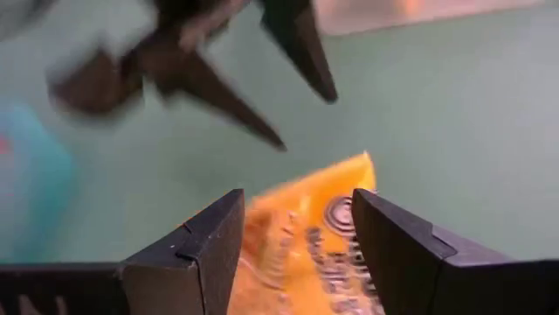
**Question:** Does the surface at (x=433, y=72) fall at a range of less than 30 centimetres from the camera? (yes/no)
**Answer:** yes

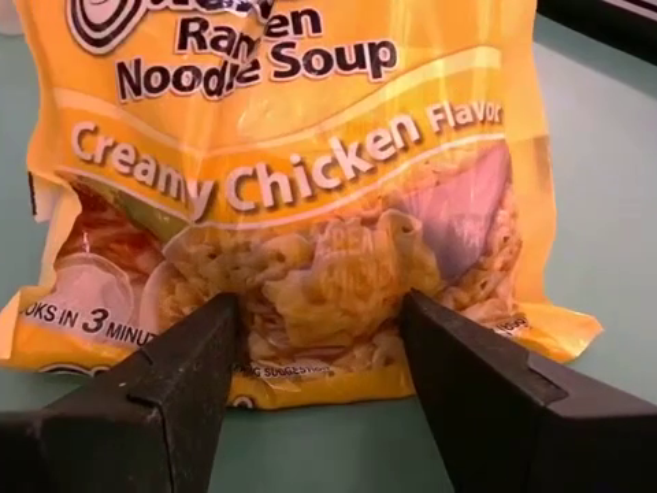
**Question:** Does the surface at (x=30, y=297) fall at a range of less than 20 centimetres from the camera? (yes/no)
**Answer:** yes

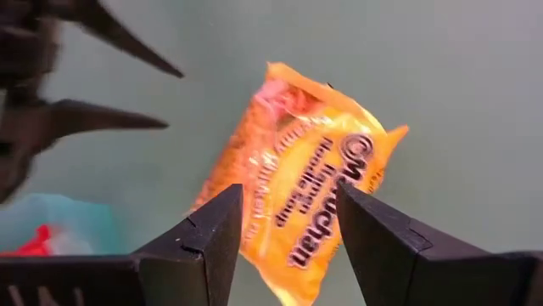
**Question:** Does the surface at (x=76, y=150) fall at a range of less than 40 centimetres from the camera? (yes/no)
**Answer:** yes

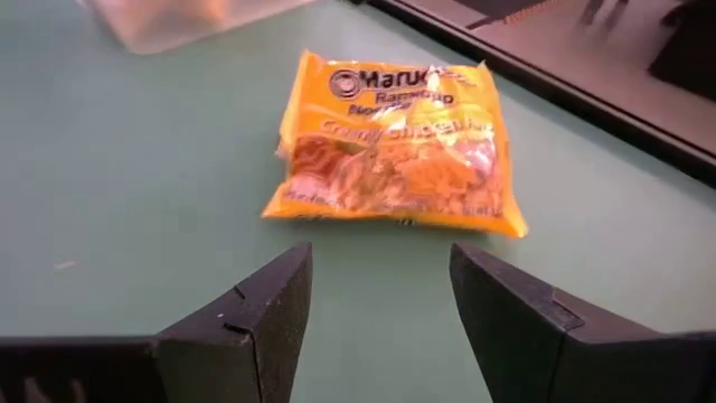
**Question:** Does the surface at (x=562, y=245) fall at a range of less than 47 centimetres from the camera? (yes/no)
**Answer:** yes

